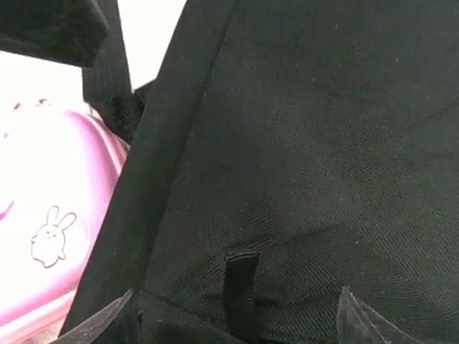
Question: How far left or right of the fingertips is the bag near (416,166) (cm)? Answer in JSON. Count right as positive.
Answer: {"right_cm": 6.5}

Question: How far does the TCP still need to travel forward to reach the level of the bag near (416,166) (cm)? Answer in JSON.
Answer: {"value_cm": 5.6}

